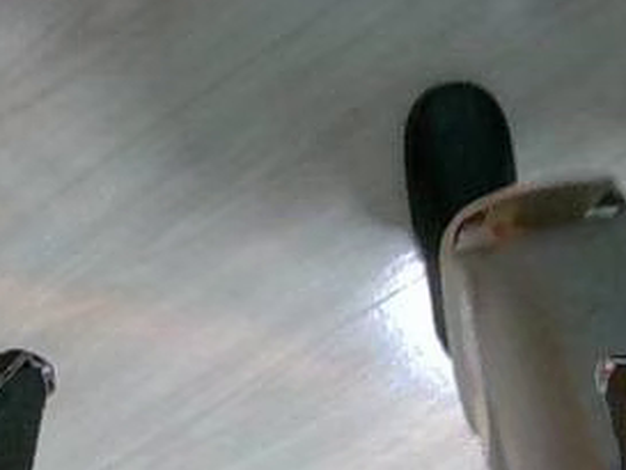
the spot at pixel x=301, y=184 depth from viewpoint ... 0.621 metres
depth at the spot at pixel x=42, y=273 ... 0.642 metres
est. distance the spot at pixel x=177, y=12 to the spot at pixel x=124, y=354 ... 0.238 metres
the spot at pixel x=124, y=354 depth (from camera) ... 0.653 metres
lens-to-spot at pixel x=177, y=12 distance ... 0.600 metres
